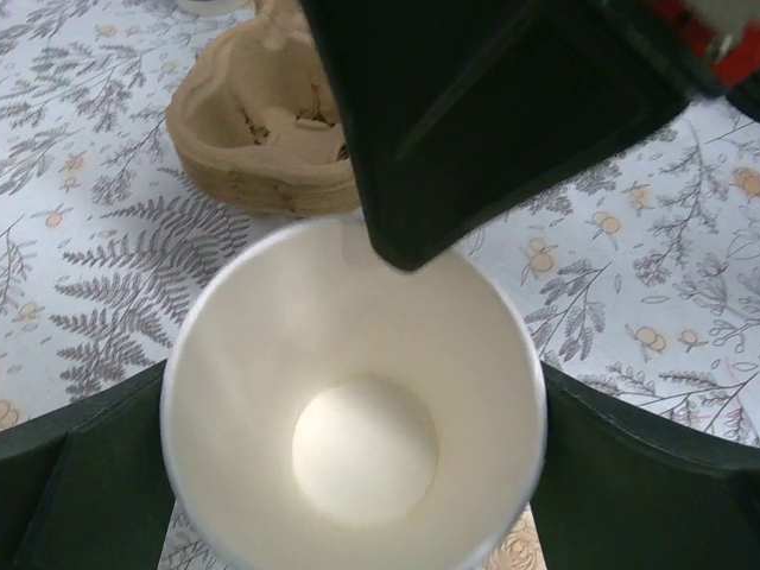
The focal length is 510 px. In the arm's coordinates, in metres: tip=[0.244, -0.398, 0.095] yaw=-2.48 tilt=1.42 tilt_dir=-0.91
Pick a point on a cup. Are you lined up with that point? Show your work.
Cup: at (366, 344)
Where the gripper would land, going straight down: (353, 354)
Error right in the picture ≈ 0.004 m
Error up in the picture ≈ 0.002 m
Picture right, in the arm's axes = (cos(yaw), sin(yaw)) = (cos(-2.48), sin(-2.48)) = (-0.789, -0.614)
Picture up, in the arm's axes = (-sin(yaw), cos(yaw)) = (0.614, -0.789)
Move = error right * picture right + error up * picture up = 0.004 * (-0.789, -0.614) + 0.002 * (0.614, -0.789) = (-0.002, -0.004) m
Goal = tip + move = (0.244, -0.398) + (-0.002, -0.004) = (0.242, -0.402) m
Length of the move = sqrt((-0.002)^2 + (-0.004)^2) = 0.004 m
Lined up (within 0.02 m)? 0.004 < 0.02, so yes
